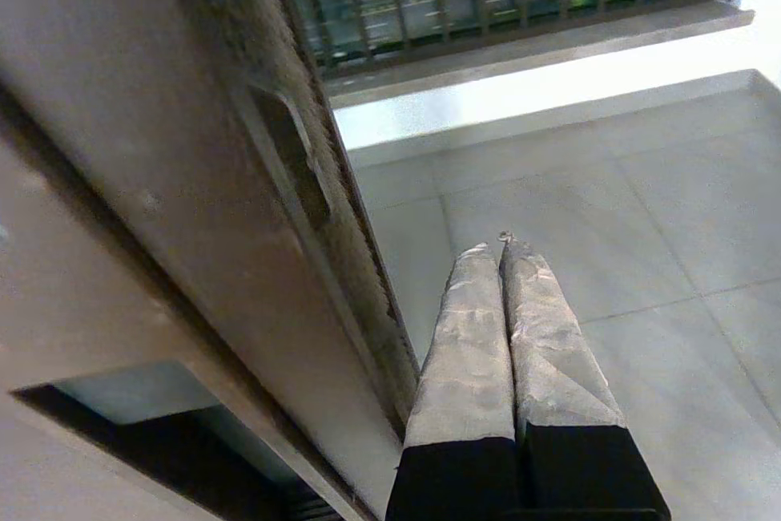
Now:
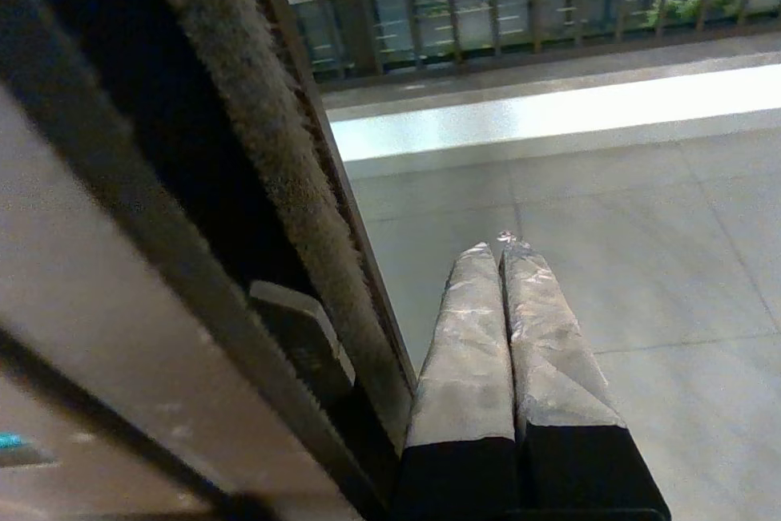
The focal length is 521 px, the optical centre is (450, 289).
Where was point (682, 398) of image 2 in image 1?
[612, 368]
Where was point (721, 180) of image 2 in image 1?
[636, 155]
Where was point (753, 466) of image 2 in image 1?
[682, 425]
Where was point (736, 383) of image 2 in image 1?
[661, 348]
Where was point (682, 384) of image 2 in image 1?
[612, 354]
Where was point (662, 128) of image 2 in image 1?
[578, 109]
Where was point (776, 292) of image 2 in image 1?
[693, 258]
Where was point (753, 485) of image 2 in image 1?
[682, 443]
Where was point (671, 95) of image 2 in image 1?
[584, 76]
